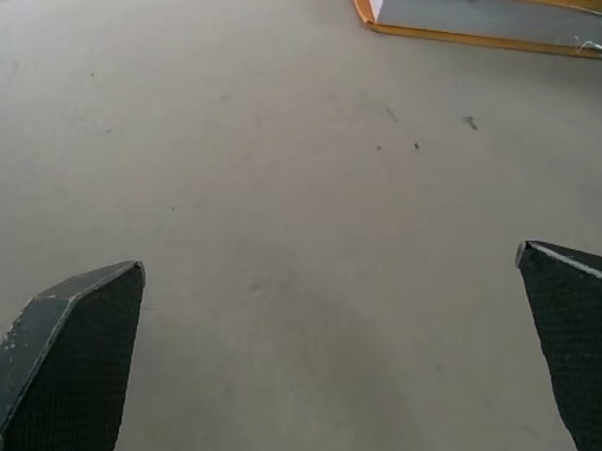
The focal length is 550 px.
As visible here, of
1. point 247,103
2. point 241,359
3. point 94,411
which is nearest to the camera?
point 94,411

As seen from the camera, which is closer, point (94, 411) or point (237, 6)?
point (94, 411)

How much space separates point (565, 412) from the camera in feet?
0.287

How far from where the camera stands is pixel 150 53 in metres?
0.222

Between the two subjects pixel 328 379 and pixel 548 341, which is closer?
pixel 548 341

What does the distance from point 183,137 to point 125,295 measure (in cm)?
11.4

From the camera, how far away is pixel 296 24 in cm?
26.2

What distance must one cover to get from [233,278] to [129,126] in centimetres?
7.2

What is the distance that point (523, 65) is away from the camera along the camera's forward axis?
28.5 centimetres

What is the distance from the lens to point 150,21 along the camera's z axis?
0.237 m

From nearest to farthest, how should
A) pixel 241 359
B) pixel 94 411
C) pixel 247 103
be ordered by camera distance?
pixel 94 411 < pixel 241 359 < pixel 247 103

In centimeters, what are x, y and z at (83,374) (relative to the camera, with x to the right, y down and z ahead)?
(-2.9, 2.0, 7.2)

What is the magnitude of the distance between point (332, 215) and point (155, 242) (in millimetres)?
59

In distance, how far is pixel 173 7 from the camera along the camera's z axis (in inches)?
9.74

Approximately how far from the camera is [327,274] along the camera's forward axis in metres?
0.166

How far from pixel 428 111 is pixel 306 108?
54 millimetres

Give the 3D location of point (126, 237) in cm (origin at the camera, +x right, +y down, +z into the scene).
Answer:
(-5.2, 0.4, 16.0)

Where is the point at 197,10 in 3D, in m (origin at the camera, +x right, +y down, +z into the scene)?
(-0.047, -0.098, 0.251)

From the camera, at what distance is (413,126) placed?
0.225 m

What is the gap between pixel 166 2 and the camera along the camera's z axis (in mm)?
250

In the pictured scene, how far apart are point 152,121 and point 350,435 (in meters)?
0.127

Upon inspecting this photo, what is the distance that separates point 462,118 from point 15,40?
184mm
